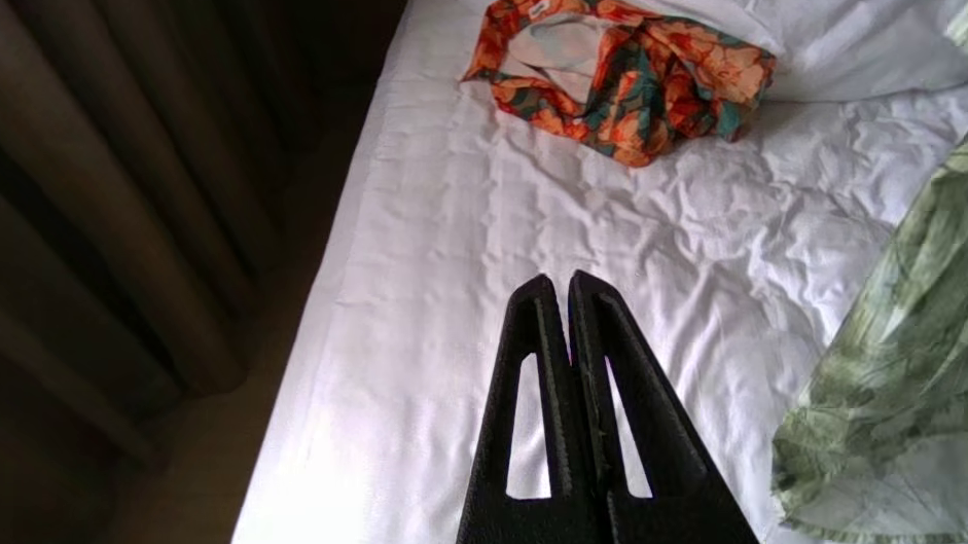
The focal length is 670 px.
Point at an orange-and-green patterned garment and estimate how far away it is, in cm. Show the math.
Pixel: (623, 77)
Endpoints: (587, 144), (643, 10)
Size in the image = √((643 - 587)² + (144 - 10)²) = 145 px
Physical size ≈ 19.8 cm
Distance from the camera = focal length · physical size / size in the image = 670 · 19.8 / 145 = 91.5 cm
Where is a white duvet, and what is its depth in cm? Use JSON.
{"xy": [733, 233], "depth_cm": 81.0}
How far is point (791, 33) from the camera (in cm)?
88.1
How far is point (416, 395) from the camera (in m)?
0.715
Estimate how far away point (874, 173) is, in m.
0.845
